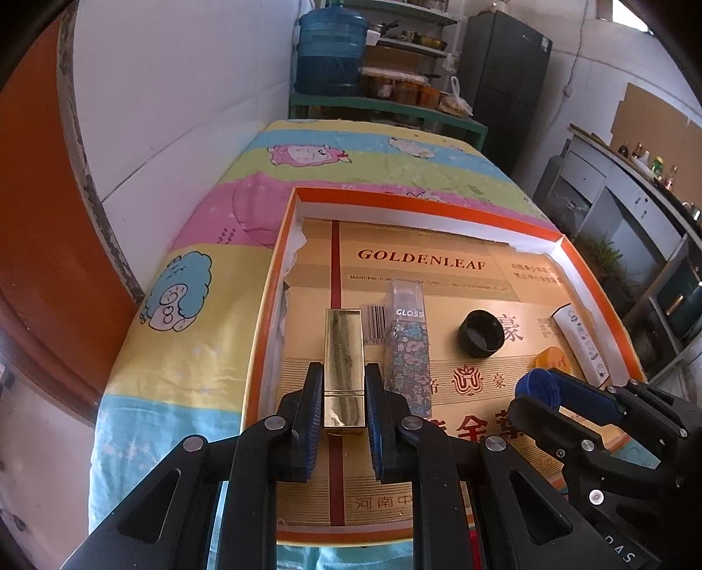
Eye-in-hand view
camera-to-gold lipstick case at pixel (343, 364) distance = 4.7 inches
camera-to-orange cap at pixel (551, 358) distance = 5.7 inches
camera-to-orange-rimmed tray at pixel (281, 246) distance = 6.5 inches
